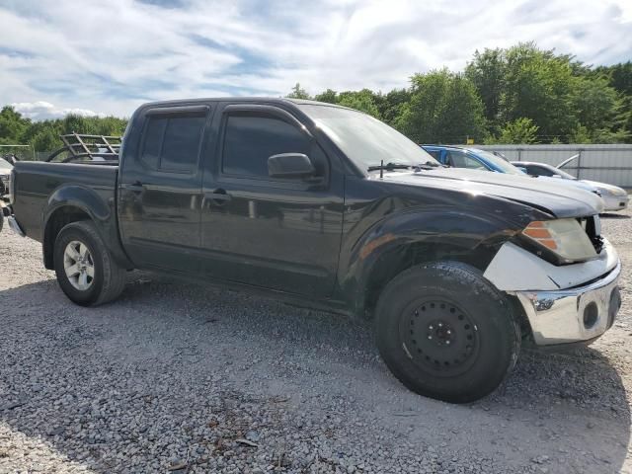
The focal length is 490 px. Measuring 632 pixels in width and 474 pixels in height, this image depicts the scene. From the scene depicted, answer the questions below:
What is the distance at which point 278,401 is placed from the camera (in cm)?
294

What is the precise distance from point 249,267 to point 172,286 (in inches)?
85.8

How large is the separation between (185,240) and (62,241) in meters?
1.58

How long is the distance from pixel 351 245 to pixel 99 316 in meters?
2.63

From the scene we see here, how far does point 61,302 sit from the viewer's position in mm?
4844

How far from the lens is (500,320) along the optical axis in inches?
106

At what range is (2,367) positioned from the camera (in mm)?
3357

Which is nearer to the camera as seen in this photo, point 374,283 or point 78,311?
point 374,283

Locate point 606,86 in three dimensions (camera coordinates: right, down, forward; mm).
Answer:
(26850, -13904, 45156)

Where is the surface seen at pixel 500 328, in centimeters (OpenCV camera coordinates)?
(101, 50, 268)

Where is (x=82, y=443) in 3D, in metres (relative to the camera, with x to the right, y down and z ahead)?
(-1.19, 1.06, 2.50)

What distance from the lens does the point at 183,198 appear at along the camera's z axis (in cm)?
389

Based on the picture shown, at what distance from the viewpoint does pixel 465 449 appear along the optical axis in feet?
8.11

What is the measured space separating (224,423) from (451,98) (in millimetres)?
42630

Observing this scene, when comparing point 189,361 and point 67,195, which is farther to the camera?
point 67,195

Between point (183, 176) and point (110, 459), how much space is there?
7.28 feet

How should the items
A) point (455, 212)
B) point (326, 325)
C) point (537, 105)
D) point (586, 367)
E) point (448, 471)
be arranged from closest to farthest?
1. point (448, 471)
2. point (455, 212)
3. point (586, 367)
4. point (326, 325)
5. point (537, 105)

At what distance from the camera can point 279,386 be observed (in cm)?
313

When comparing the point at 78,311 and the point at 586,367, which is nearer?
the point at 586,367

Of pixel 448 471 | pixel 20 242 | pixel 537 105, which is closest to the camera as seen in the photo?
pixel 448 471

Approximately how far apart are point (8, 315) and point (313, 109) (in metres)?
3.33

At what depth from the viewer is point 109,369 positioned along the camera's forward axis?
3.34m

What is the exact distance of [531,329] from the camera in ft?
8.87
